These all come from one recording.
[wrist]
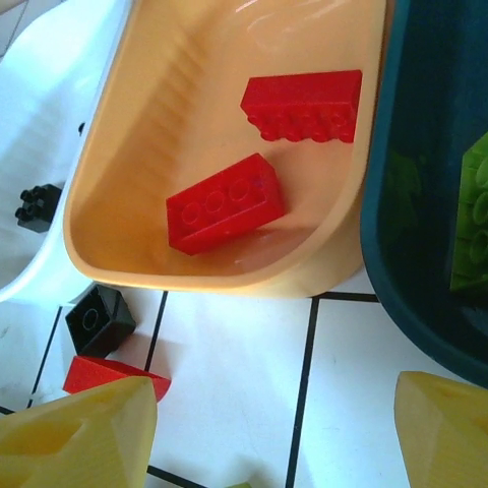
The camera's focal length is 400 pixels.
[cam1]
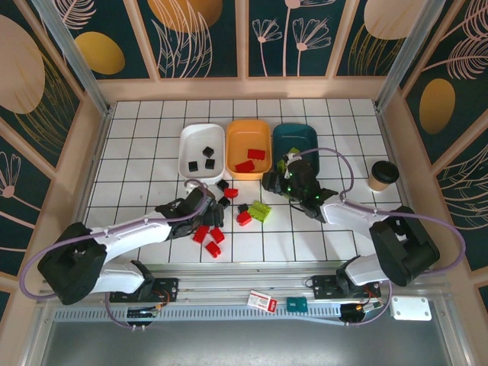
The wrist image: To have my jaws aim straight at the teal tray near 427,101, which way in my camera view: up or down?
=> up
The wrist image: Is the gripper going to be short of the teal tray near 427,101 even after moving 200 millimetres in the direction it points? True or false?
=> False
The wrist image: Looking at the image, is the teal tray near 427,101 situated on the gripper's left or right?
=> right
